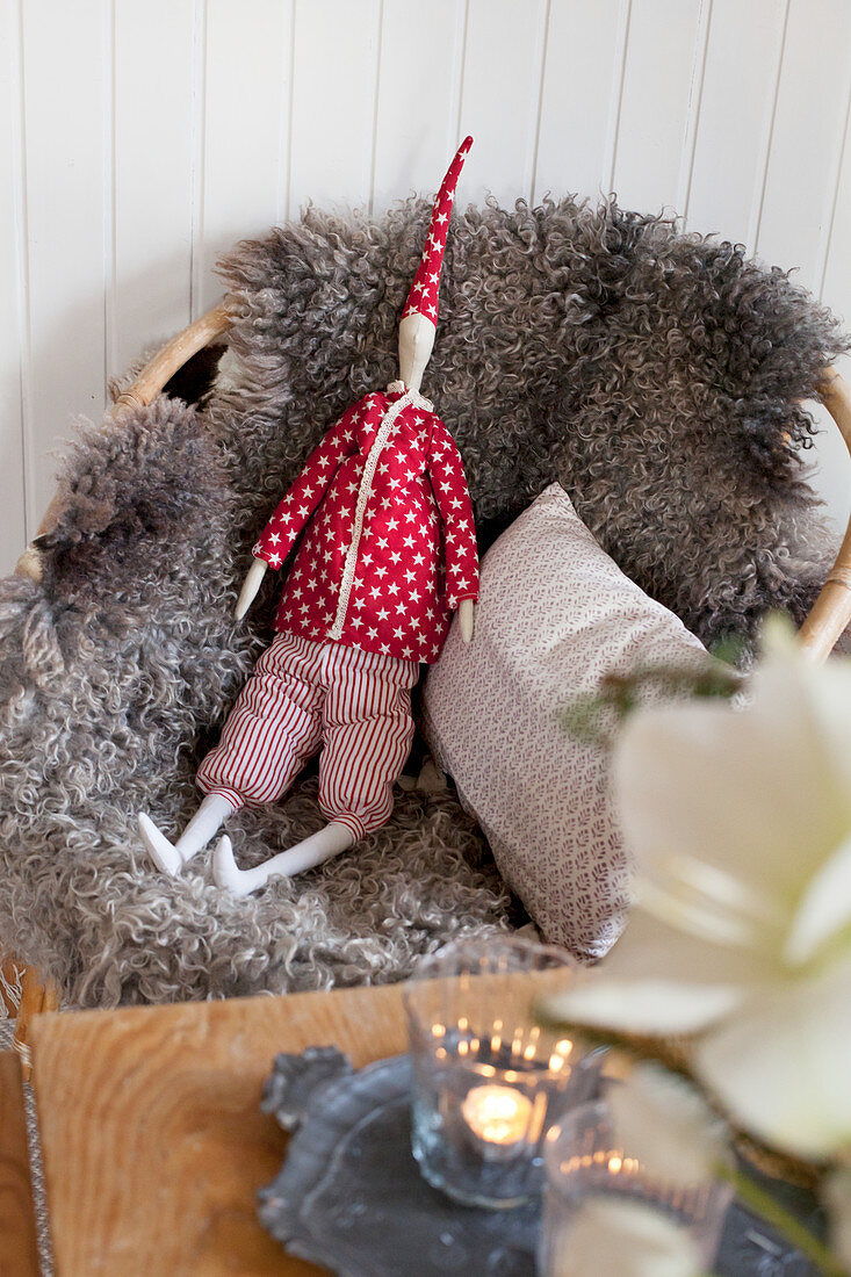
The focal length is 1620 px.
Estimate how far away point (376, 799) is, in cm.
120.2
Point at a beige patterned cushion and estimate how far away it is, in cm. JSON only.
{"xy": [524, 722], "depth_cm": 113.6}
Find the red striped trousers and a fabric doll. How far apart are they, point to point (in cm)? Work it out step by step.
Red striped trousers: pixel (314, 720), depth: about 125.0 cm
Fabric doll: pixel (350, 608), depth: about 123.5 cm
Gap across the image: about 9.1 cm
Depth gap = 125.0 - 123.5 = 1.5 cm
Straight-line distance = sqrt(gap across the image^2 + depth gap^2) = sqrt(9.1^2 + 1.5^2) = 9.2 cm
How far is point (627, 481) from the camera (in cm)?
125.8
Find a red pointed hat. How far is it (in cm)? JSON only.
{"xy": [435, 244], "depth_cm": 123.6}
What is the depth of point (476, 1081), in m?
0.771
